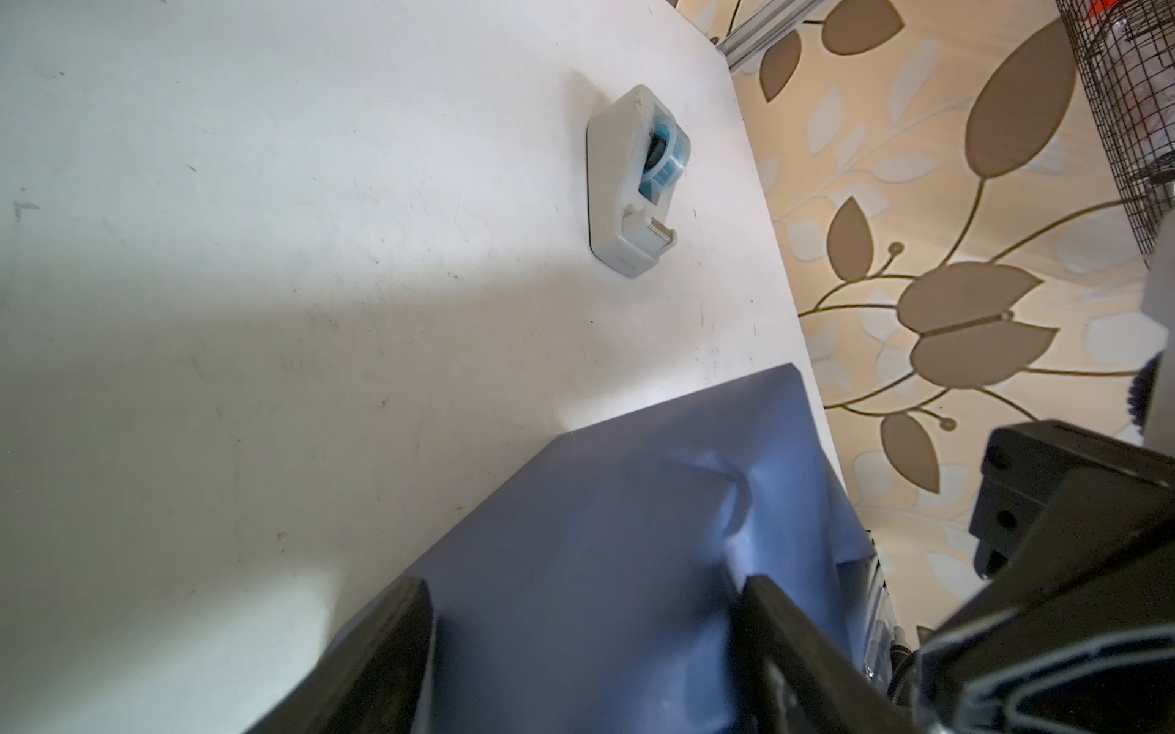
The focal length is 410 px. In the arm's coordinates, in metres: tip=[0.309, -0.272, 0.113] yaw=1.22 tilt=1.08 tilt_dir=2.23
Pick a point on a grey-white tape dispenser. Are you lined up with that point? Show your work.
Grey-white tape dispenser: pixel (630, 183)
Going straight down, the gripper lands at: (586, 596)
Offset right in the image ≈ 0.097 m
Offset up in the image ≈ 0.220 m
Image right, in the arm's axes = (cos(yaw), sin(yaw)) = (cos(1.22), sin(1.22)) = (0.344, 0.939)
Image up, in the arm's axes = (-sin(yaw), cos(yaw)) = (-0.939, 0.344)
Move = offset right * image right + offset up * image up = 0.097 * (0.344, 0.939) + 0.220 * (-0.939, 0.344) = (-0.173, 0.167) m
New position = tip + move = (0.309, -0.272) + (-0.173, 0.167) = (0.136, -0.105) m
Distance to move = sqrt((-0.173)^2 + 0.167^2) = 0.240 m
Lined up (within 0.02 m)? 0.240 >= 0.02, so no
